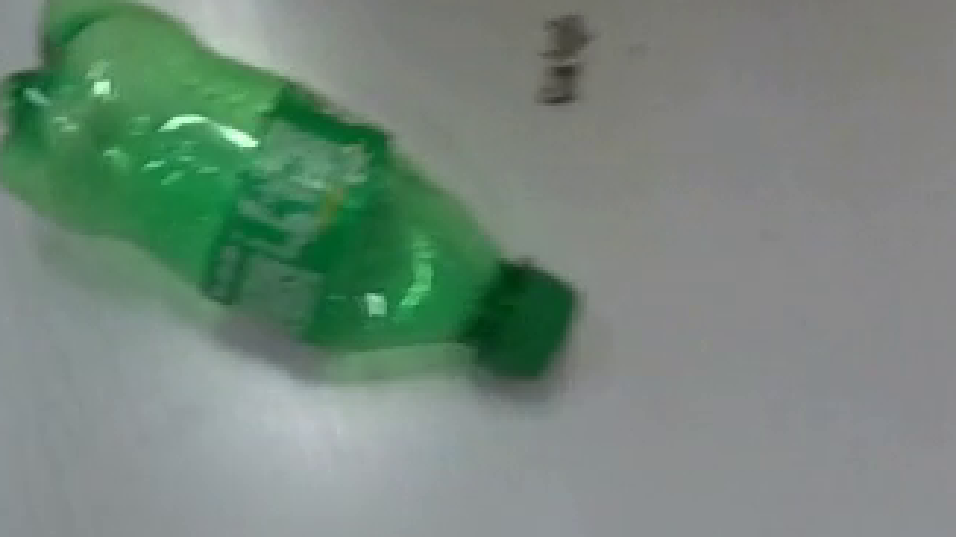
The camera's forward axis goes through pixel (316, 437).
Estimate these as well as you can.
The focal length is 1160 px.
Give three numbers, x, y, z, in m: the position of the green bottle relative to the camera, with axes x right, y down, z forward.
(-0.041, -0.074, 0.285)

